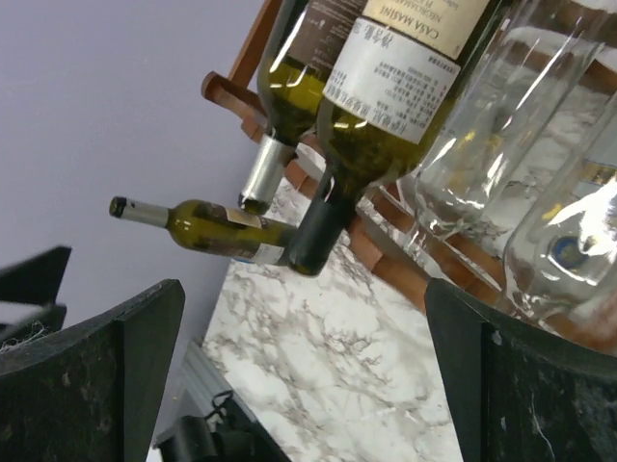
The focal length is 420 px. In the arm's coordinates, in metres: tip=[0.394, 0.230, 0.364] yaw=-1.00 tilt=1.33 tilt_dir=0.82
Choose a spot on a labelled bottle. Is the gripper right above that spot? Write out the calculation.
Labelled bottle: pixel (415, 45)
Going straight down, the gripper lands at: (585, 347)
Error right in the picture ≈ 0.027 m (measured in the arm's xy plane; from this camera angle, the point appears left of the landing spot)
Error up in the picture ≈ 0.125 m
Picture right, in the arm's axes = (cos(yaw), sin(yaw)) = (cos(-1.00), sin(-1.00)) = (0.540, -0.841)
Picture up, in the arm's axes = (-sin(yaw), cos(yaw)) = (0.841, 0.540)
Move = error right × picture right + error up × picture up = 0.027 × (0.540, -0.841) + 0.125 × (0.841, 0.540) = (0.120, 0.045) m
Target = tip + move = (0.394, 0.230) + (0.120, 0.045) = (0.514, 0.275) m
Distance to move = √(0.120² + 0.045²) = 0.128 m
Lined up (within 0.02 m)? 0.128 ≥ 0.02, so no
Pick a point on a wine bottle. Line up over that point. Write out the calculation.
Wine bottle: pixel (313, 21)
Going straight down, the gripper lands at: (585, 347)
Error right in the picture ≈ -0.043 m
Error up in the picture ≈ 0.194 m
Picture right, in the arm's axes = (cos(yaw), sin(yaw)) = (cos(-1.00), sin(-1.00)) = (0.540, -0.841)
Picture up, in the arm's axes = (-sin(yaw), cos(yaw)) = (0.841, 0.540)
Move = error right × picture right + error up × picture up = -0.043 × (0.540, -0.841) + 0.194 × (0.841, 0.540) = (0.140, 0.141) m
Target = tip + move = (0.394, 0.230) + (0.140, 0.141) = (0.534, 0.371) m
Distance to move = √(0.140² + 0.141²) = 0.199 m
Lined up already (within 0.02 m)? 0.199 ≥ 0.02, so no
